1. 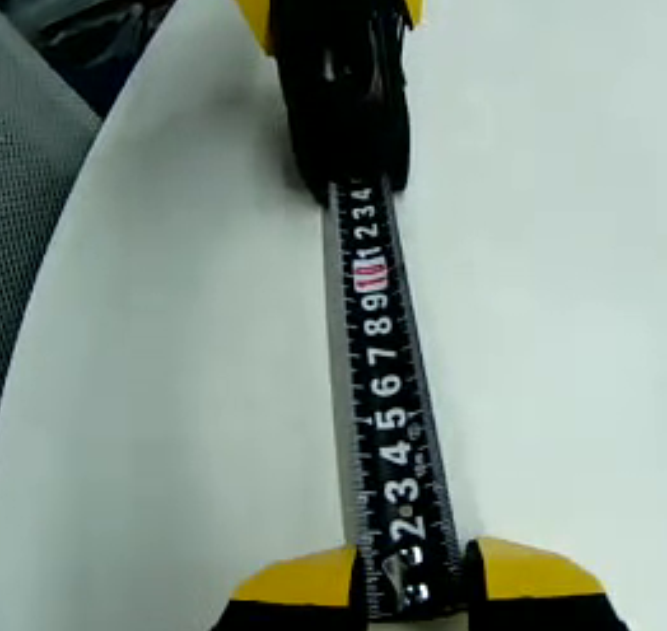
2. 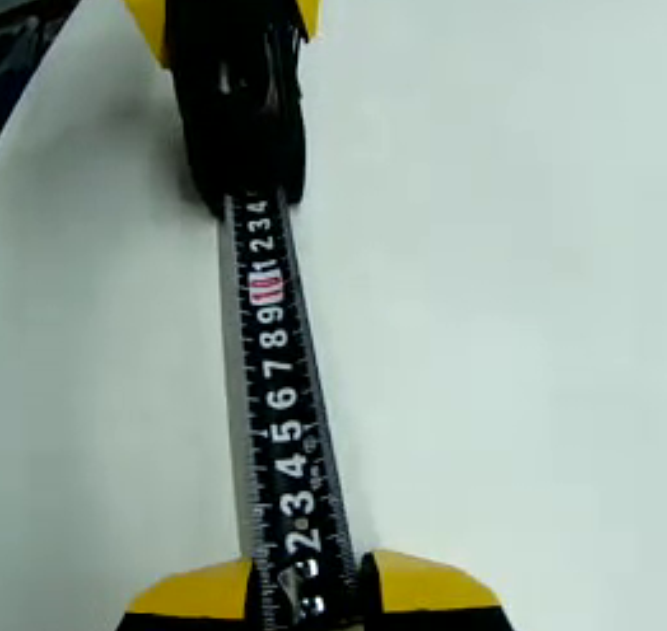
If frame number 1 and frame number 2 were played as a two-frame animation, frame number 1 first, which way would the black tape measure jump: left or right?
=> Left.
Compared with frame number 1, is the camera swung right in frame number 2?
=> Yes.
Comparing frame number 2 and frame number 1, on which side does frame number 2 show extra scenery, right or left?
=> Right.
